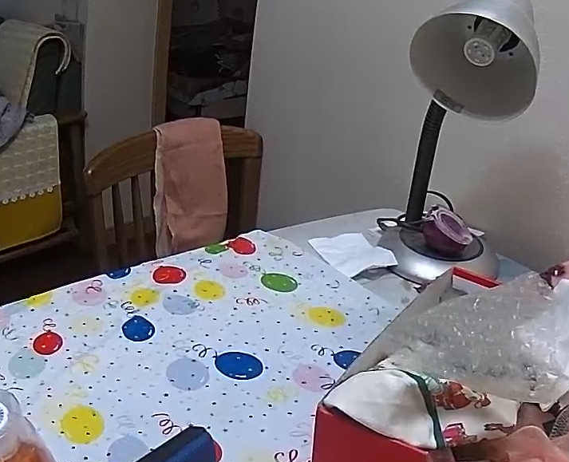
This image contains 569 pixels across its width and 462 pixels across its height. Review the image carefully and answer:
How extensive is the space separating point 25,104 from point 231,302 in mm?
1578

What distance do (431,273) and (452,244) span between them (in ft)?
0.156

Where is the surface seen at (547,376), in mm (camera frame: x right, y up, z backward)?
(194, -108, -405)

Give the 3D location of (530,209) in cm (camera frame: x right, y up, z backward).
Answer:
(38.1, 3.8, -87.8)

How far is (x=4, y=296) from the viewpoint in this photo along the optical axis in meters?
1.871

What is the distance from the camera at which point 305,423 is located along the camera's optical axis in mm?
530

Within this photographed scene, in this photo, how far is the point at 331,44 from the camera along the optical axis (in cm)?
112.5

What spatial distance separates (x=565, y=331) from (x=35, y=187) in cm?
184.5

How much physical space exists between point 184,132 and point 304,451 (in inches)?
34.05

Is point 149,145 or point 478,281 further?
point 149,145

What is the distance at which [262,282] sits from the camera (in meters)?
0.755

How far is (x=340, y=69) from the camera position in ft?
3.685

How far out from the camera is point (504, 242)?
3.040 ft

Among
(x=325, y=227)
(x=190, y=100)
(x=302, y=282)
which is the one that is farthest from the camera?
(x=190, y=100)

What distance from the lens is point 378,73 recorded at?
1054 mm

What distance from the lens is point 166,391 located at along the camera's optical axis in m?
0.558

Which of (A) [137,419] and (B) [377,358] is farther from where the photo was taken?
(A) [137,419]

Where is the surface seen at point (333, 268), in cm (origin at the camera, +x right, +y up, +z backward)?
(6.5, -5.0, -79.9)

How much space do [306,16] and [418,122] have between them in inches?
13.76

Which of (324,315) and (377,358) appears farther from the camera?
(324,315)

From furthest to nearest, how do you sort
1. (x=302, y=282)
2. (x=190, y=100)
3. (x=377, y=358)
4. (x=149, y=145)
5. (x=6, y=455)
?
(x=190, y=100) → (x=149, y=145) → (x=302, y=282) → (x=377, y=358) → (x=6, y=455)

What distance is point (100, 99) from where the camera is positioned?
2.126m

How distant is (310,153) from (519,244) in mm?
494
